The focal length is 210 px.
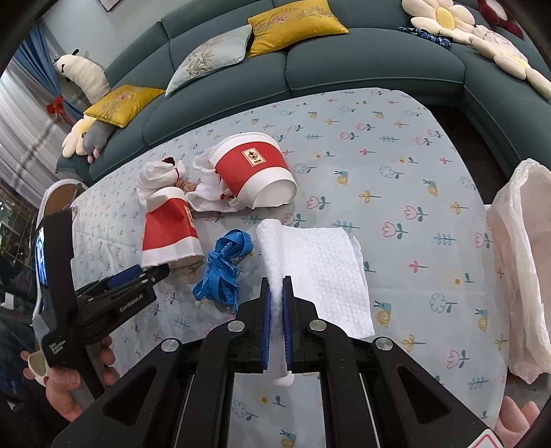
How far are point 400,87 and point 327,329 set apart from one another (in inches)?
31.94

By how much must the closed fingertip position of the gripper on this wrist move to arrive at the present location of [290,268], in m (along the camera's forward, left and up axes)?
(0.017, -0.008, 0.011)

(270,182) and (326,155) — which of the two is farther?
(326,155)

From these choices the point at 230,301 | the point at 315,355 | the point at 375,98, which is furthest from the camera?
the point at 375,98

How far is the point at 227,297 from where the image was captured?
17.6cm

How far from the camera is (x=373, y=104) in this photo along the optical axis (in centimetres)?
25.6

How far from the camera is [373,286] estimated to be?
0.512 feet

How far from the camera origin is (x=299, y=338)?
0.236 feet

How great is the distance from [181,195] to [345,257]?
7.47 inches

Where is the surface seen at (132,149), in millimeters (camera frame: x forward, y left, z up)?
(845, 733, 418)

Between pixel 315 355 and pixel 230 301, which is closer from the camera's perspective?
pixel 315 355

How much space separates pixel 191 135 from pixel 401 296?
0.441m

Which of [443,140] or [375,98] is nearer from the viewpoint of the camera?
[443,140]

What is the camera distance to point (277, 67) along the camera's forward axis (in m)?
0.595

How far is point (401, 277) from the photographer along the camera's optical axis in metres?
0.151

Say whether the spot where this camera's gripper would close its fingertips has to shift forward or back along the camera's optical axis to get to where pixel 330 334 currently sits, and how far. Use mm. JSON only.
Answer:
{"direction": "back", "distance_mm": 59}

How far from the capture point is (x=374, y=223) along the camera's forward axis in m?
0.180

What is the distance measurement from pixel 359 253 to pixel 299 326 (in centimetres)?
9.1

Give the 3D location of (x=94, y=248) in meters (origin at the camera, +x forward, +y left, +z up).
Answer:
(0.341, 0.403, -0.037)

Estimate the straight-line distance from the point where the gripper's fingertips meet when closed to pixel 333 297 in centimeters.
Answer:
3.8

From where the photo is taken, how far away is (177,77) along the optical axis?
71.5 centimetres

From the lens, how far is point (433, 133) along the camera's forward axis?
0.656 ft

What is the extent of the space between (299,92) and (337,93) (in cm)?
40.3

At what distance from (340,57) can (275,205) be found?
652mm

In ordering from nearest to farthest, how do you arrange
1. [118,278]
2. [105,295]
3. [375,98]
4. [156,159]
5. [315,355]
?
[315,355] < [105,295] < [118,278] < [375,98] < [156,159]

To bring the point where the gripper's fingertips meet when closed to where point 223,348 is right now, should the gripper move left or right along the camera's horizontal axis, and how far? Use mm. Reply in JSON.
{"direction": "left", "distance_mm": 19}

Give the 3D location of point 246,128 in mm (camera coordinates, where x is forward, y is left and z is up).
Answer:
(320, 50, 169)
